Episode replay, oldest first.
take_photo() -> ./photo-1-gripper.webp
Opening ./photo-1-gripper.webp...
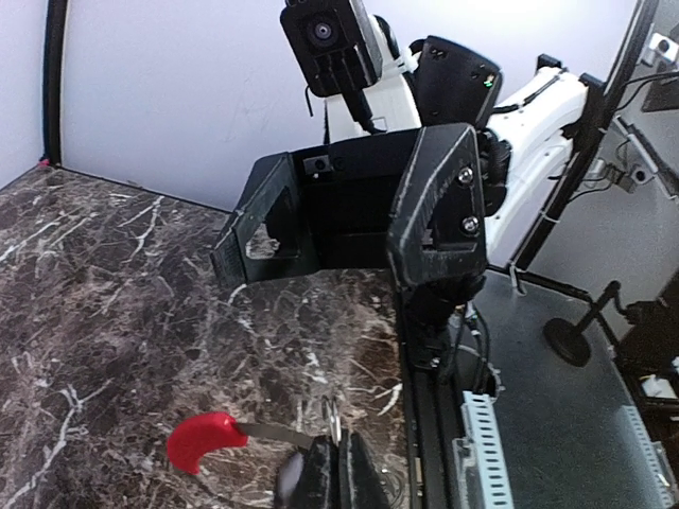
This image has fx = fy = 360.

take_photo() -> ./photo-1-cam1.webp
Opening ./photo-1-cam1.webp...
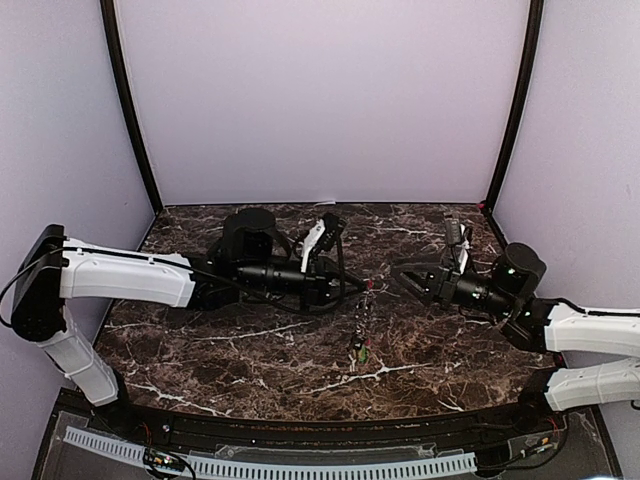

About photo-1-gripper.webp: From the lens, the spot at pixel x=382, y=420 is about 0.363 m away.
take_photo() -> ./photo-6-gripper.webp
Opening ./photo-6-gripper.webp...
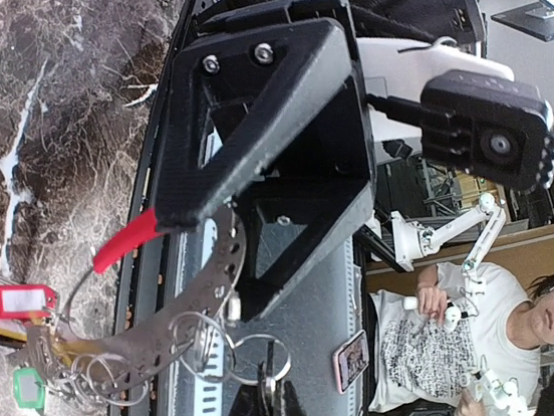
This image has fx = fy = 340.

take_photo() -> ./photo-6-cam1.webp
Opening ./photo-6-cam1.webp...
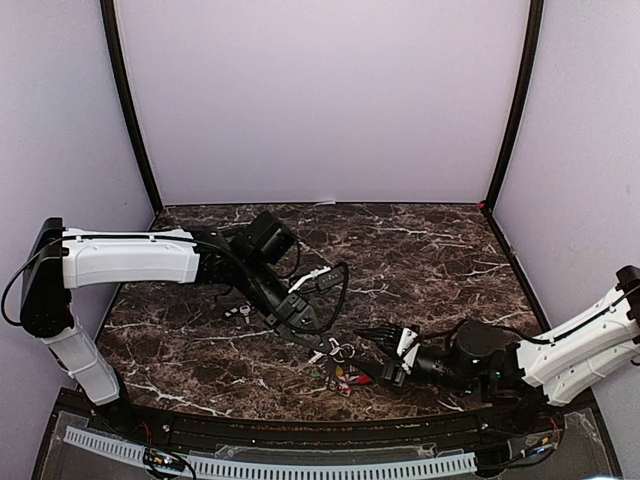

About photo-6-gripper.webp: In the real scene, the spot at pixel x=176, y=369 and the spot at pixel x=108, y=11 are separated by 0.357 m, point to point.
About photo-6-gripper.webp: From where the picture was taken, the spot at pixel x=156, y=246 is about 0.290 m away.
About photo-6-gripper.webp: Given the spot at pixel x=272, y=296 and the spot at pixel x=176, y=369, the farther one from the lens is the spot at pixel x=176, y=369.
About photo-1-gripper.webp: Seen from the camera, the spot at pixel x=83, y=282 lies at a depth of 0.380 m.
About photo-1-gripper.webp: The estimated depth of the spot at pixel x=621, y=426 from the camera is 0.425 m.
